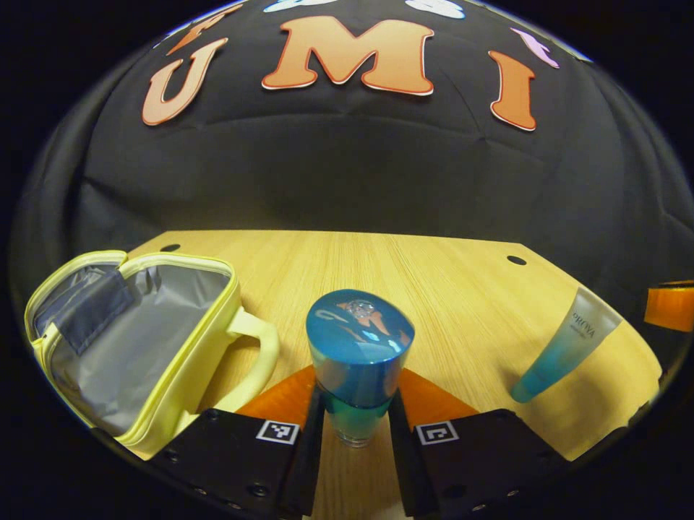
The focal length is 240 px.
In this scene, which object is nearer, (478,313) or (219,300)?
(219,300)

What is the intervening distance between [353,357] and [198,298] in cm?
29.2

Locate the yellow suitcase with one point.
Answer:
(134, 339)

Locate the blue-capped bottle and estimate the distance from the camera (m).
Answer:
[358, 361], 0.070 m

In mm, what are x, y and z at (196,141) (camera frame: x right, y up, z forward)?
(-382, 340, 415)

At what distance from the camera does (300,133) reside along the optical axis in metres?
0.427

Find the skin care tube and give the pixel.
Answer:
[564, 343]

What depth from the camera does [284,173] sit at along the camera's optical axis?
0.486 m

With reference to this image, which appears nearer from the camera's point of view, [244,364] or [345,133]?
[244,364]

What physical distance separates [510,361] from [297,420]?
0.844 ft

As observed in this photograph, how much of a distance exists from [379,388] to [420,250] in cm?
44.9

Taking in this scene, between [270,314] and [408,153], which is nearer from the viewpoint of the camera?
[270,314]

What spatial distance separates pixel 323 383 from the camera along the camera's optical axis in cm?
8.8

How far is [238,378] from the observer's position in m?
0.185

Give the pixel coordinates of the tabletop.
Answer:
[444,289]

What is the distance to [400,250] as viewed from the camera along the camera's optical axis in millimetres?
491

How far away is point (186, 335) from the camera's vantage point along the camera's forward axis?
0.715 ft

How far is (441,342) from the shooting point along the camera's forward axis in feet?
0.797

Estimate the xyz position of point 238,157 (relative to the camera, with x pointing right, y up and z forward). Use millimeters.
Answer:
(-260, 276, 457)

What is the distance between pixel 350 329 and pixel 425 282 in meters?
0.323

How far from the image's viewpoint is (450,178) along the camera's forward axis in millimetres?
484
